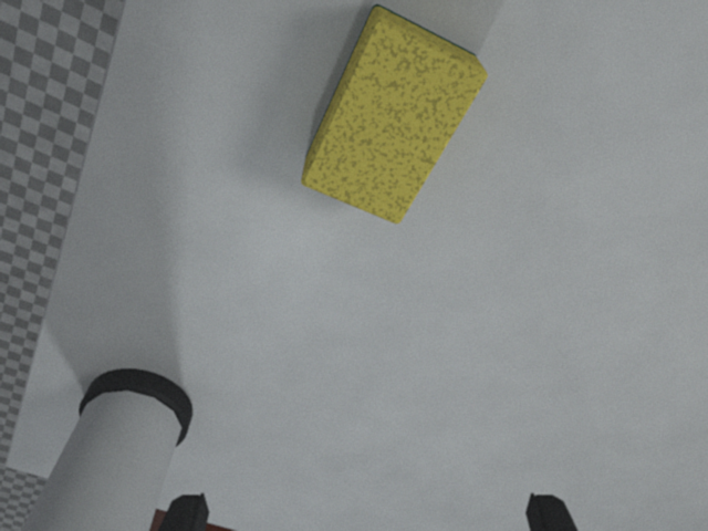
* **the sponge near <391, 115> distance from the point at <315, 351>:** 21 cm
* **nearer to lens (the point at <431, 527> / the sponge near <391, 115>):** the sponge near <391, 115>
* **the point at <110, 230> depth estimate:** 37 cm
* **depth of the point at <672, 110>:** 32 cm
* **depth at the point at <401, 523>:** 58 cm
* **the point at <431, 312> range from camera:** 41 cm
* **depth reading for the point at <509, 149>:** 34 cm
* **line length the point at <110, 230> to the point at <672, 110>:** 36 cm
